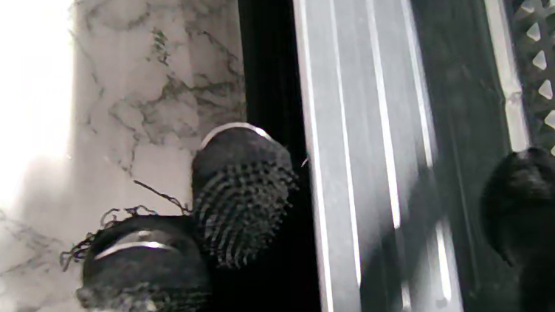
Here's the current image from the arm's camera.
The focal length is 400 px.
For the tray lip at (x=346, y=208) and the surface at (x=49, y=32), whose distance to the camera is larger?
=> The surface at (x=49, y=32).
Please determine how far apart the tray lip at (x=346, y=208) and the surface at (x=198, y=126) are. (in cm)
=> 10.0 centimeters.
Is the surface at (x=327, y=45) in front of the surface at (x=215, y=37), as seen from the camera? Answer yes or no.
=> Yes.
